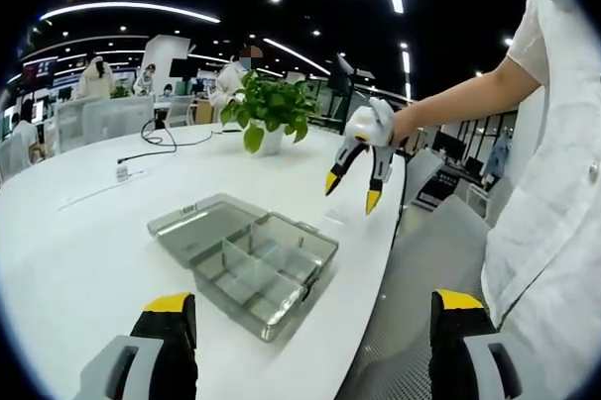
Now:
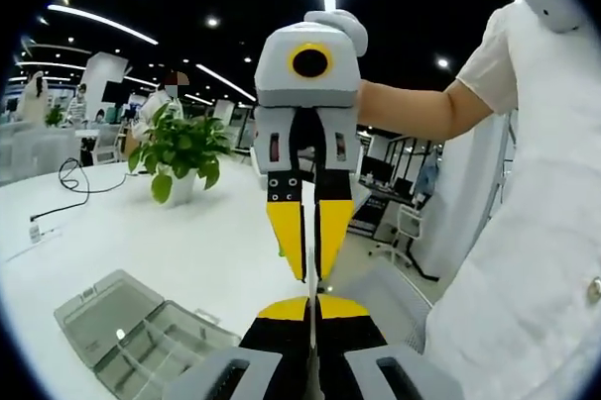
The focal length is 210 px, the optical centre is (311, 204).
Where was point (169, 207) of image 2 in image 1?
[259, 156]
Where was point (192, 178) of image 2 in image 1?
[281, 134]
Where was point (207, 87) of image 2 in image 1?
[277, 60]
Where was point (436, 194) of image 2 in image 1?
[505, 177]
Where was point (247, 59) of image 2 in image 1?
[316, 32]
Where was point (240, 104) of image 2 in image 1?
[311, 76]
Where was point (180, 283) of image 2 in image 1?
[276, 210]
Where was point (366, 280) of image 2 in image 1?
[439, 213]
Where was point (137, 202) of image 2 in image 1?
[225, 152]
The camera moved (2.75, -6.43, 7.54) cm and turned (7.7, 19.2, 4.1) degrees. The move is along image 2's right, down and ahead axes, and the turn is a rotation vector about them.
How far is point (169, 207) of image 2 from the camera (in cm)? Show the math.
In image 1: (259, 156)
Lens distortion: too large to triangulate
Estimated depth ≈ 55.9 cm
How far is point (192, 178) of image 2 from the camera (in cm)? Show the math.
In image 1: (281, 134)
Lens distortion: too large to triangulate
Estimated depth ≈ 62.9 cm
